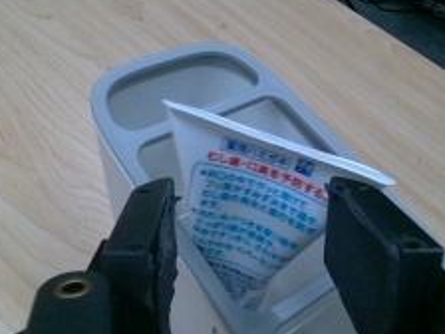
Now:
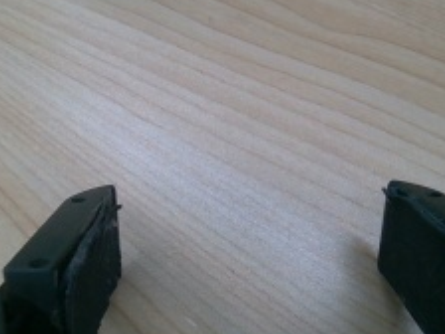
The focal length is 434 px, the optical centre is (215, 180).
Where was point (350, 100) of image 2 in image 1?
out of view
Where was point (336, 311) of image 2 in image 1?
out of view
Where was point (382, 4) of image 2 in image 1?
out of view
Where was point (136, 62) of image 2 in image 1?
out of view
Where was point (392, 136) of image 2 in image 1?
out of view
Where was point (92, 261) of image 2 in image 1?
on the gripper
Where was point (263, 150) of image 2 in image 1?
out of view
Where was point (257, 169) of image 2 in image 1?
out of view
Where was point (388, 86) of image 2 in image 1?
out of view
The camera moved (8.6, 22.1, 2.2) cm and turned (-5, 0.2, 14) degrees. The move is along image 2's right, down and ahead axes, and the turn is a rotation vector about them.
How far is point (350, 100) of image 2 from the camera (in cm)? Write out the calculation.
Match in image 1: out of view, so can't triangulate
Depth ≈ 13.4 cm
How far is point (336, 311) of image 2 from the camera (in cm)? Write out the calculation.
Match in image 1: out of view, so can't triangulate
Depth ≈ 10.2 cm
